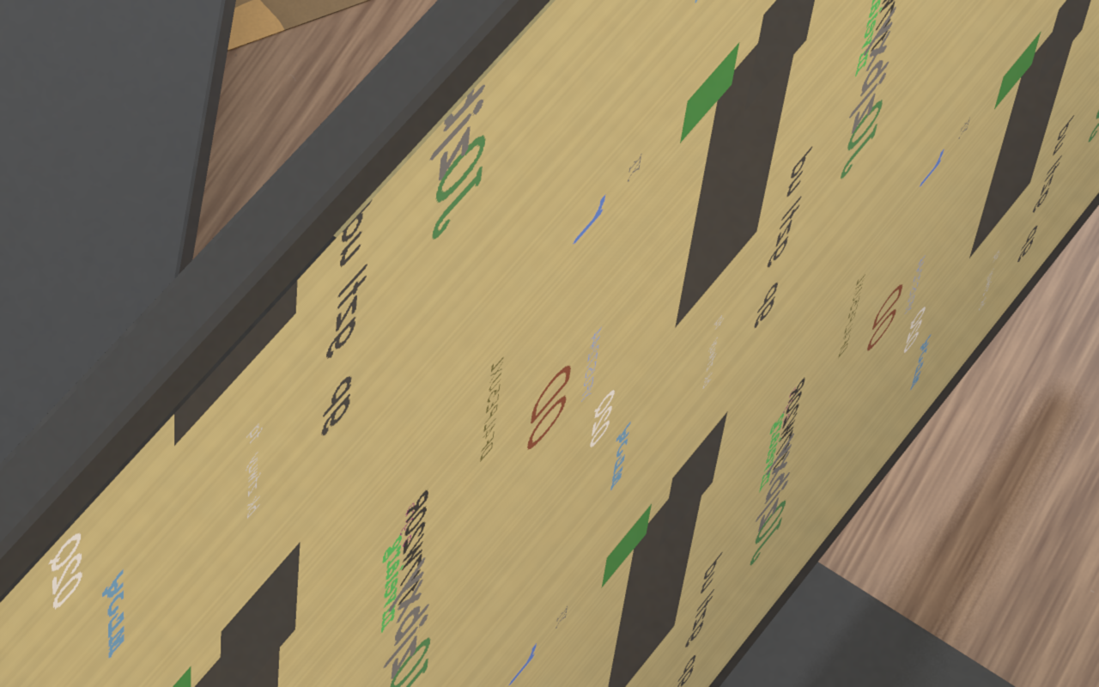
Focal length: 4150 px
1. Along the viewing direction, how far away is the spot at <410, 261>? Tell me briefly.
Close to 53.7 centimeters.
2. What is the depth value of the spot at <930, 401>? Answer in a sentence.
It's 89.3 centimeters away.
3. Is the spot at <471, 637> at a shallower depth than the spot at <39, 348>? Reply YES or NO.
YES
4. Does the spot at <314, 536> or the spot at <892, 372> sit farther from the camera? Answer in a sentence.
The spot at <892, 372> is more distant.
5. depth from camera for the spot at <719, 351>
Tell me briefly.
Roughly 70.7 centimeters.
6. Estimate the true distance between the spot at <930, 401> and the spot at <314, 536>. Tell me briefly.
Approximately 34.8 centimeters.
